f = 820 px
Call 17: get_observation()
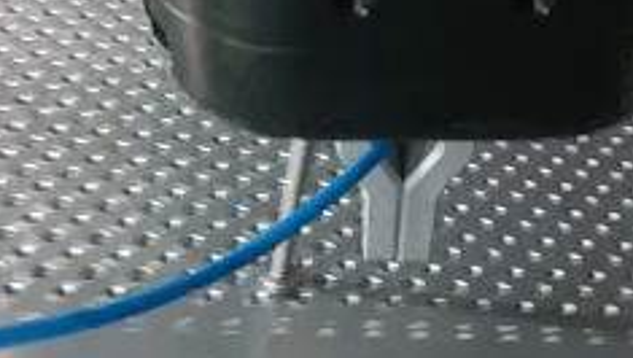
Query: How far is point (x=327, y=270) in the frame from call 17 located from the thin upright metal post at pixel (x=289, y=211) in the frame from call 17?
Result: approx. 5.2cm
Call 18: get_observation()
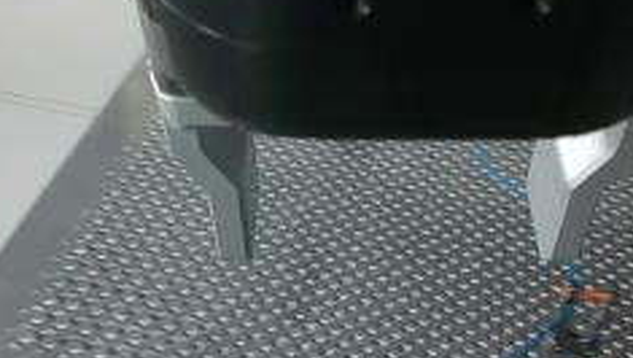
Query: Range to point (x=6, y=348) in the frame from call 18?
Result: approx. 62.9cm
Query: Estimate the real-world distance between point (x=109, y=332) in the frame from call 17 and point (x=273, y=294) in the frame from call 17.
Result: approx. 6.9cm
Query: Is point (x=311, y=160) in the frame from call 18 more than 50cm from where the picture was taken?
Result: yep
